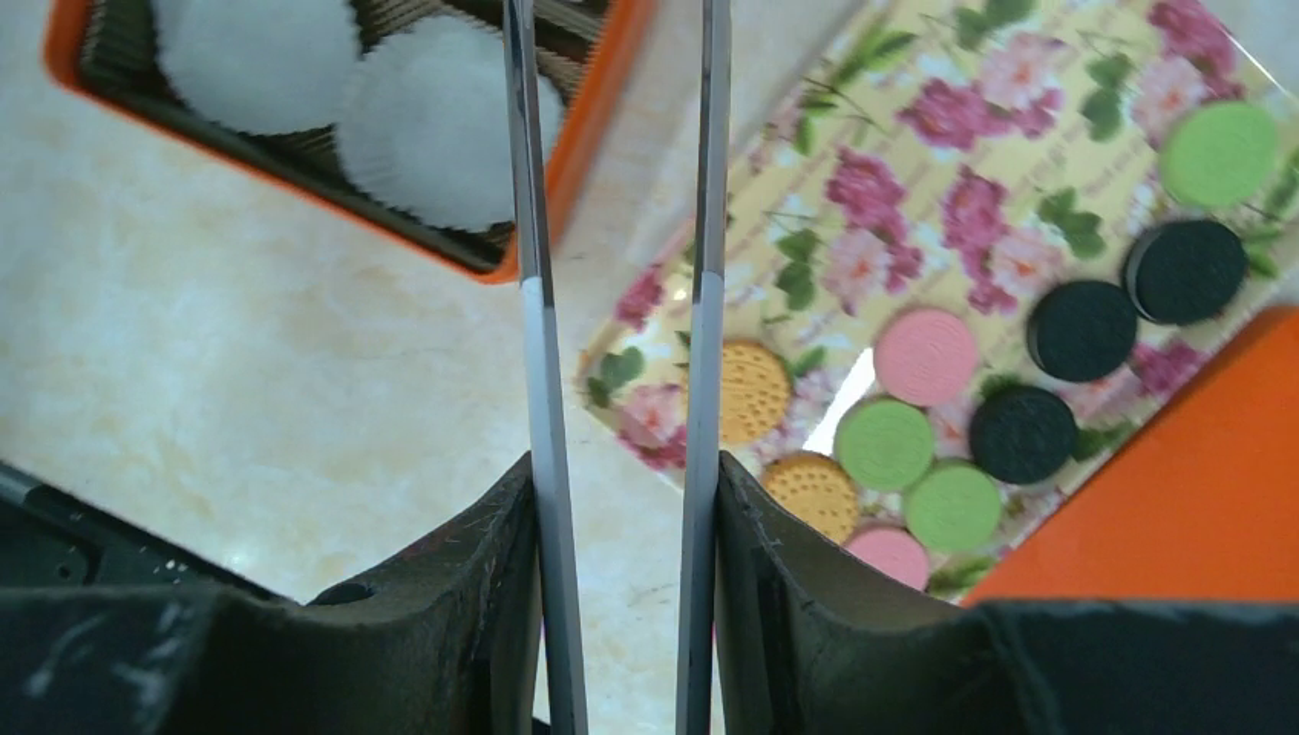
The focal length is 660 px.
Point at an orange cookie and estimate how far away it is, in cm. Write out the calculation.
Location: (804, 481)
Endpoints: (776, 462), (858, 519)
Span in pixels = sqrt((858 - 776)^2 + (519 - 462)^2) = 100 px
Physical span ≈ 4.7 cm
Distance = focal length * physical span / span in pixels = 660 * 4.7 / 100 = 31.0 cm
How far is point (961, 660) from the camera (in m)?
0.04
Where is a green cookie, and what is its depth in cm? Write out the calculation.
Location: (1220, 149)
Endpoints: (1219, 103), (1219, 207)
Span in pixels = 207 - 103 = 104 px
Physical span ≈ 4.4 cm
Distance = focal length * physical span / span in pixels = 660 * 4.4 / 104 = 27.9 cm
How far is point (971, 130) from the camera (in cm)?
29.1
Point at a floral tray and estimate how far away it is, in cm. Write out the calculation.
Location: (944, 176)
Endpoints: (809, 70), (1152, 414)
Span in pixels = sqrt((1152 - 809)^2 + (414 - 70)^2) = 486 px
Physical span ≈ 21.8 cm
Distance = focal length * physical span / span in pixels = 660 * 21.8 / 486 = 29.6 cm
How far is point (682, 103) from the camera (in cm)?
29.9
